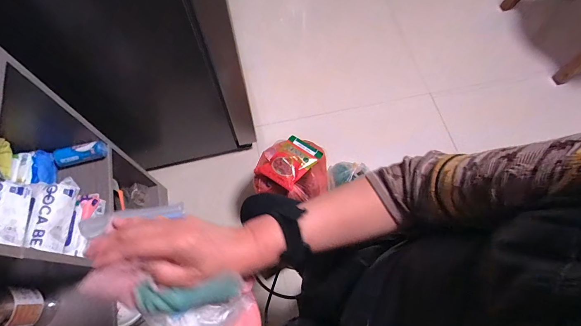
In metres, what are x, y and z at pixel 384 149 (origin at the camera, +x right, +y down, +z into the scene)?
(0.473, -0.069, 1.560)

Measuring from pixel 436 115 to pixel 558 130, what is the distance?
600 mm

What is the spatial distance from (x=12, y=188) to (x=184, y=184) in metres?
0.668

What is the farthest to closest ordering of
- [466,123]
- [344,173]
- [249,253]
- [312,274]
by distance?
[466,123]
[344,173]
[312,274]
[249,253]

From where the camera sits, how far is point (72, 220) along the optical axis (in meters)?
0.656

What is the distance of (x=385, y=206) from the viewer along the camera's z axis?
351 millimetres

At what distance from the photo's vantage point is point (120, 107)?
103.7cm

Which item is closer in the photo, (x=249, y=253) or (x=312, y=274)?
(x=249, y=253)

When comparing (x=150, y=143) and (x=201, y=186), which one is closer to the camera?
(x=150, y=143)

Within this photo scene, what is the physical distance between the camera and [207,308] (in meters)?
0.304

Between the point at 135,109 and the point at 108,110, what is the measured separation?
0.084 m

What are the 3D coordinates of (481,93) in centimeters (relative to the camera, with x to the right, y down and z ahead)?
(85.0, -31.2, 138.6)

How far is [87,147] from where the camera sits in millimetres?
767

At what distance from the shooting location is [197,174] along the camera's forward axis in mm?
1251

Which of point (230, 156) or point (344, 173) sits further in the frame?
point (230, 156)

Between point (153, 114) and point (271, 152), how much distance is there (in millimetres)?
447

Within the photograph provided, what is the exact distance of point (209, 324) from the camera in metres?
0.301

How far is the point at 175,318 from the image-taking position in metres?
0.292

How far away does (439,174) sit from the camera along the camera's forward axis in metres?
0.324

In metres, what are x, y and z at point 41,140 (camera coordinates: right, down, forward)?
(-0.581, -0.053, 0.727)

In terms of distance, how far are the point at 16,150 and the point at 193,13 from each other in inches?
20.16

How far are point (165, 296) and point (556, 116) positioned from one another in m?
1.809

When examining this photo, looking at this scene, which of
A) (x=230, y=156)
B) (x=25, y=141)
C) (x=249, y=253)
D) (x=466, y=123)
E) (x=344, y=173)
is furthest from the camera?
(x=466, y=123)
